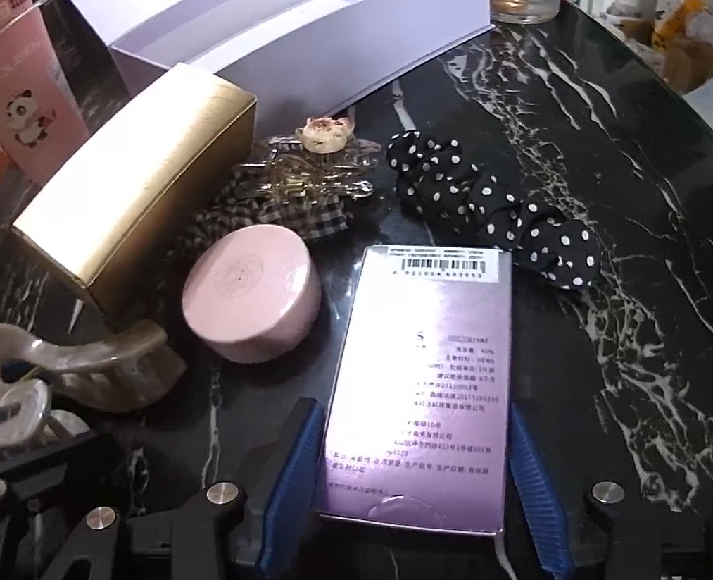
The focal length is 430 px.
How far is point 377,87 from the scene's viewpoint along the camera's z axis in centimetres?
24.3

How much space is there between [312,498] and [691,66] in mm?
1870

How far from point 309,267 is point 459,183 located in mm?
61

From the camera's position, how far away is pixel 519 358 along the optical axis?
0.436 feet

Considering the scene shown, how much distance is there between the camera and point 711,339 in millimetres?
117

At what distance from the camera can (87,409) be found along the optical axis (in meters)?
0.157

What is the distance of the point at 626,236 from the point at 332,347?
0.406 ft

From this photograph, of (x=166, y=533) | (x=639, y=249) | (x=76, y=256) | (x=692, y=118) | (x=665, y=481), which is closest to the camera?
(x=166, y=533)

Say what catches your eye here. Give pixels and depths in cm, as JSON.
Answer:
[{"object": "black polka-dot scrunchie", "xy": [495, 206], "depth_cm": 14.1}, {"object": "pink round compact", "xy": [248, 297], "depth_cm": 14.2}, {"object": "gold box", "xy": [136, 192], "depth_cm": 13.3}, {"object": "purple box", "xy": [424, 383], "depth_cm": 11.8}, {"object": "open lilac box", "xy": [312, 30], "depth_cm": 19.1}, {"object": "black marble table", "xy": [670, 234], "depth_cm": 14.5}]

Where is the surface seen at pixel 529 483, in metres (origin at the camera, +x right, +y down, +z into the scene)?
(0.040, 0.046, 0.089)

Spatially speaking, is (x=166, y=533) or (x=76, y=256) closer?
(x=166, y=533)

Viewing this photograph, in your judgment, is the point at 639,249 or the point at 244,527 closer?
the point at 244,527

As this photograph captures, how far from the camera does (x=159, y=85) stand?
150 millimetres

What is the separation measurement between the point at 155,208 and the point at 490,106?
0.580 ft

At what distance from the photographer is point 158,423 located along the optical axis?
147 millimetres

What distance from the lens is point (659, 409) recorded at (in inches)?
4.34

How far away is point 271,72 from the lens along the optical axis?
191mm

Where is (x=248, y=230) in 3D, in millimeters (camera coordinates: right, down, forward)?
(-41, -22, 158)
